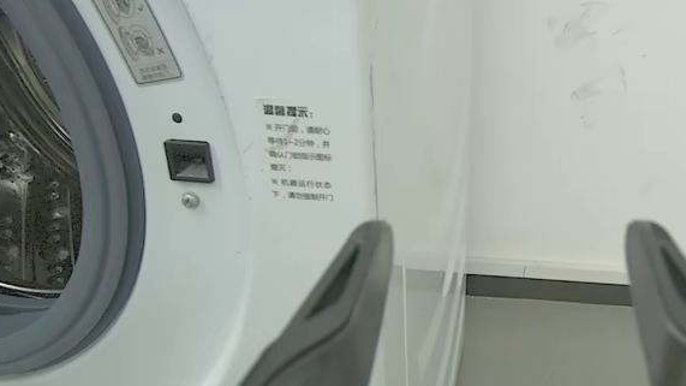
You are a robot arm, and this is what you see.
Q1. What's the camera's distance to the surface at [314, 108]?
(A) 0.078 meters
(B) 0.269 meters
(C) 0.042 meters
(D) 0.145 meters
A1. B

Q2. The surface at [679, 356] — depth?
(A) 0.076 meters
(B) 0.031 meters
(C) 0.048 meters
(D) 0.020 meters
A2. A

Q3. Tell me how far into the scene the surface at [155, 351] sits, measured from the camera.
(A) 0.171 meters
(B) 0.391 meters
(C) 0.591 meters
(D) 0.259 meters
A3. B

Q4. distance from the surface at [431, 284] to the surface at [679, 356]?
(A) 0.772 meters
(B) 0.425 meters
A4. B

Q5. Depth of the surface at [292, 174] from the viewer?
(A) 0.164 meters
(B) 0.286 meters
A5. B

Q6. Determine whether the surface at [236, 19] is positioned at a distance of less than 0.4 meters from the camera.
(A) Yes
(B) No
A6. A

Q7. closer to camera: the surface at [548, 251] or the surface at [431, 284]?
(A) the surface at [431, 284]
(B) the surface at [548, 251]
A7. A

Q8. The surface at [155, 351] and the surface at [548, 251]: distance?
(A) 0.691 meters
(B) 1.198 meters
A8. A

